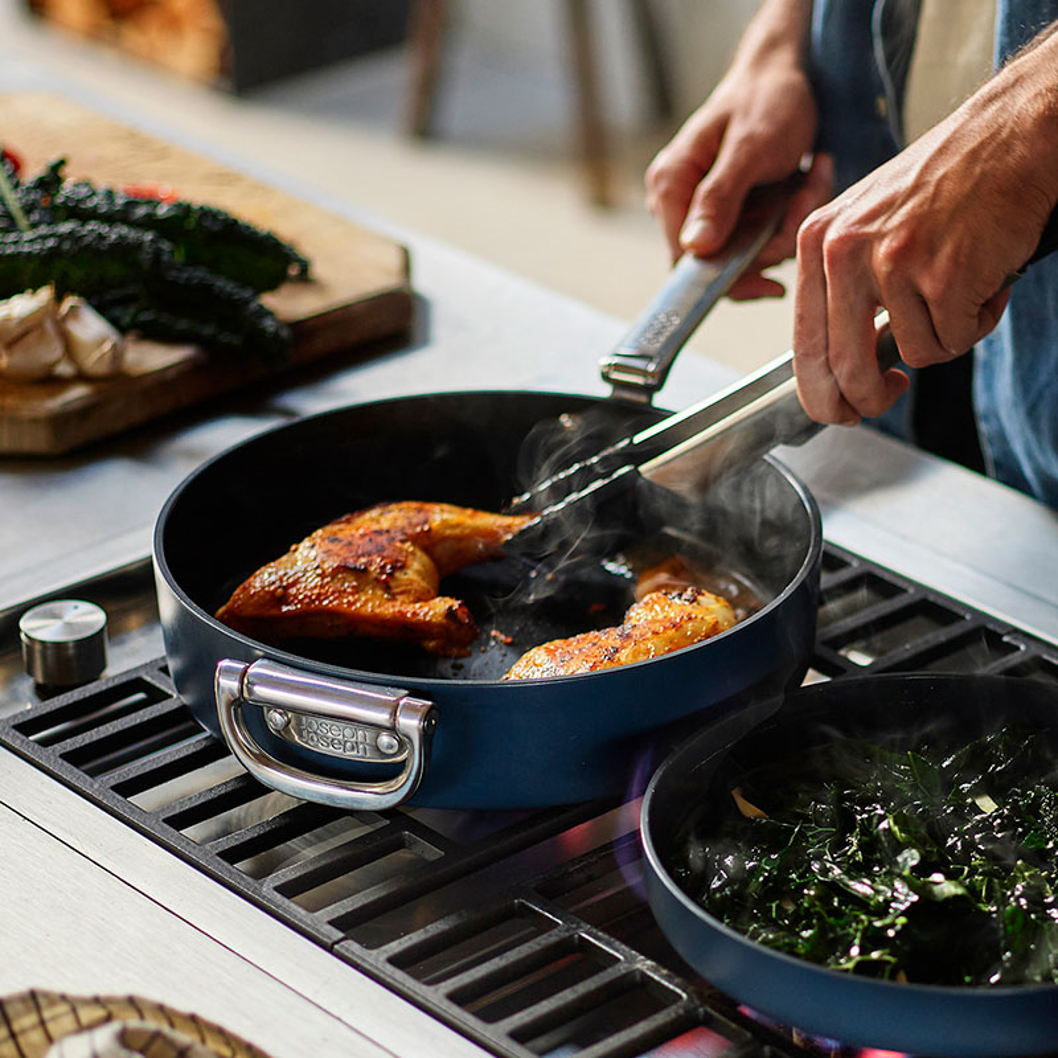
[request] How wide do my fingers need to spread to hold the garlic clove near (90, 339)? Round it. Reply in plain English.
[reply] A gripper closing on the garlic clove near (90, 339) needs an opening of about 0.03 metres.
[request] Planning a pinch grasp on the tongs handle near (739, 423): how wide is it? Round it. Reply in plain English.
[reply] The width across the tongs handle near (739, 423) works out to 0.03 metres.
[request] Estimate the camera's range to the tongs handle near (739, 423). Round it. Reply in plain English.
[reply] The distance from the camera to the tongs handle near (739, 423) is 0.89 metres.
